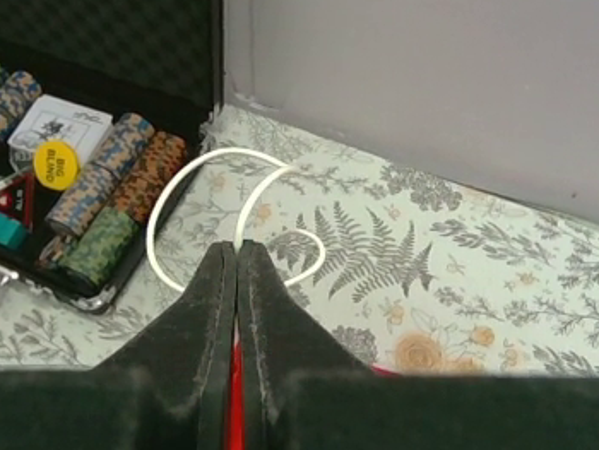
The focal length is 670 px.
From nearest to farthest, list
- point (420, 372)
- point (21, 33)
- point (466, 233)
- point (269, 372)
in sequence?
point (269, 372) → point (420, 372) → point (466, 233) → point (21, 33)

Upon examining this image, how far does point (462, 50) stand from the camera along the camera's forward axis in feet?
1.816

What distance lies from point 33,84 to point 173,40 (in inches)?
7.21

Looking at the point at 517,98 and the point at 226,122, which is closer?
the point at 517,98

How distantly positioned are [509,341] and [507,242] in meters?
0.096

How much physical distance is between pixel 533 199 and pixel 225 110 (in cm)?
32.3

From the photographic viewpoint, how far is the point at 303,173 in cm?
67.0

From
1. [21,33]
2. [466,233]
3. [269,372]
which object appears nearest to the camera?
[269,372]

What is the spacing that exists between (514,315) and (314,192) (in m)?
0.210

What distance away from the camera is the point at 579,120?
22.33 inches

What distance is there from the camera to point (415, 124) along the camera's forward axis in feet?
2.119

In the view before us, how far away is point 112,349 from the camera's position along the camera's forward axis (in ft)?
1.890

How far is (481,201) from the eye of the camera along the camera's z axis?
65.4 centimetres

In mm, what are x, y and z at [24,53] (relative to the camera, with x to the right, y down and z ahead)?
(-300, -187, 699)

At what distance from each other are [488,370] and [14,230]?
1.414 ft

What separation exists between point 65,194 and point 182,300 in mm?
540

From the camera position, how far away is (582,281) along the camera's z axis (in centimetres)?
61.0

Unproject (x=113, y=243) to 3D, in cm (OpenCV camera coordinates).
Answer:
(-16.3, 1.6, 58.3)

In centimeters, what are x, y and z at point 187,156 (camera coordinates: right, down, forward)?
(-10.9, -6.7, 64.0)

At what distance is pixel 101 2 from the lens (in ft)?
2.019

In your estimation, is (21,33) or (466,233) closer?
(466,233)

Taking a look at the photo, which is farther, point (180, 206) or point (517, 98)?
point (180, 206)

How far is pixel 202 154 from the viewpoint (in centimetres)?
64.7
